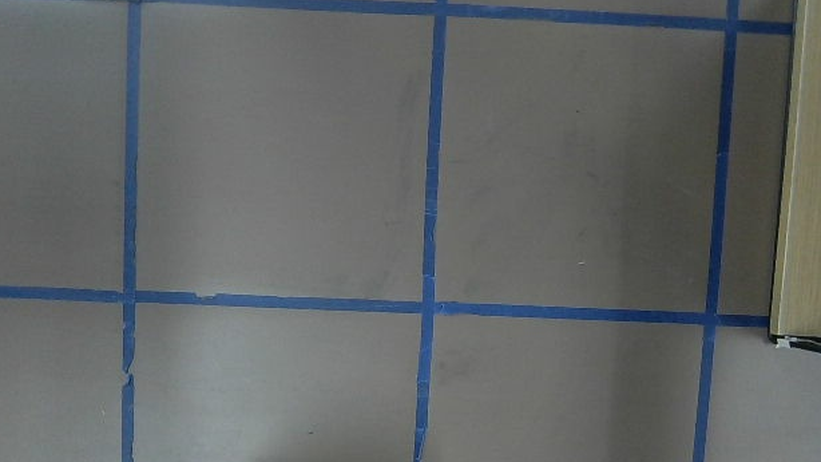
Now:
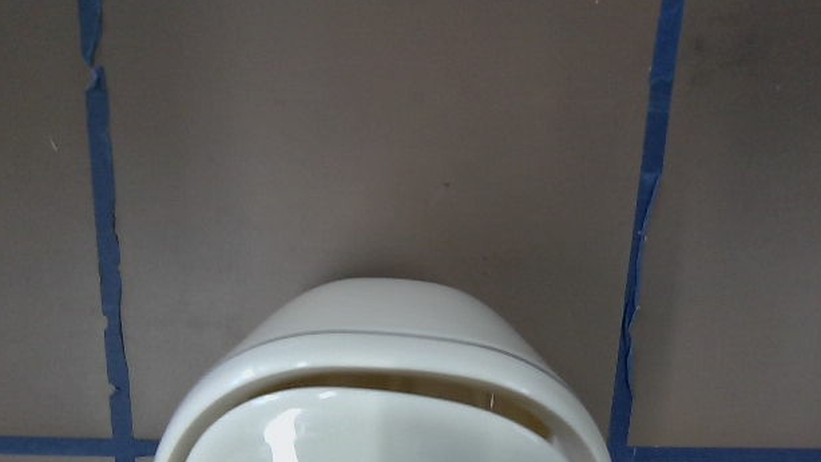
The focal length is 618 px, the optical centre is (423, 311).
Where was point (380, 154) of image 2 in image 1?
[275, 417]
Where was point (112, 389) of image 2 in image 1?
out of view
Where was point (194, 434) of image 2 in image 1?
out of view
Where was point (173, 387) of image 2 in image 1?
out of view
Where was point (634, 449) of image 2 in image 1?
out of view
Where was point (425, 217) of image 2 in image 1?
[299, 450]
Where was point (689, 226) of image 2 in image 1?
[444, 456]
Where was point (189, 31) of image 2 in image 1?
[177, 357]
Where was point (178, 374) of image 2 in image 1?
out of view
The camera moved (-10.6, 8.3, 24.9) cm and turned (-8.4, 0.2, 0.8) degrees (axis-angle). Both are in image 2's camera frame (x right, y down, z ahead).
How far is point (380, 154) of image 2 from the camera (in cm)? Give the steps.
Same point in image 1: (275, 417)
Lens distortion: small
Without the rotation = (275, 417) rotated by (8.4, -0.2, -0.8) degrees = (276, 327)
Shift in y = 327 - 154 = 173 px
Pixels from centre = 327 - 311 = 16 px
Depth = (focal length * move down - pixels from centre * move ahead) / shift = (618 * 8.3 - 16 * 24.9) / 173 = (5129.4 - 398.4) / 173 = 4731 / 173 = 27.3 cm
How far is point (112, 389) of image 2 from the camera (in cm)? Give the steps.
Same point in image 1: out of view, so can't triangulate
Estimated depth ≈ 29.7 cm
